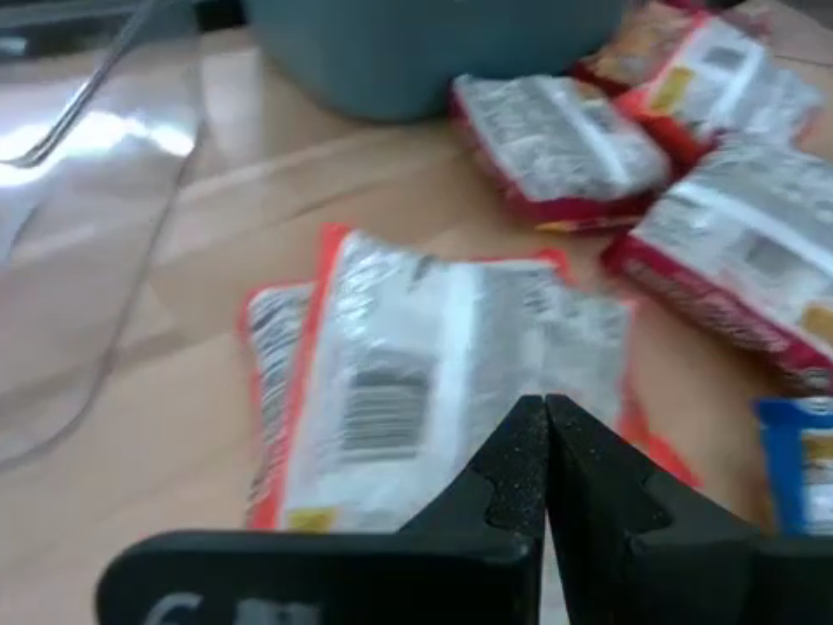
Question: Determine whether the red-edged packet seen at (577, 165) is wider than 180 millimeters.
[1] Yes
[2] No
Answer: [2] No

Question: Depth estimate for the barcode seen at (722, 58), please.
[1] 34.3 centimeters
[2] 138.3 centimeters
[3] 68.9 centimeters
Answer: [1] 34.3 centimeters

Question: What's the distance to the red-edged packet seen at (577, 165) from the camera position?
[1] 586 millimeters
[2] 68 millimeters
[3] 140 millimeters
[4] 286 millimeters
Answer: [4] 286 millimeters

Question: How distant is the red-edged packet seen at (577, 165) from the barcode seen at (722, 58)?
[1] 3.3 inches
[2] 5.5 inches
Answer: [2] 5.5 inches

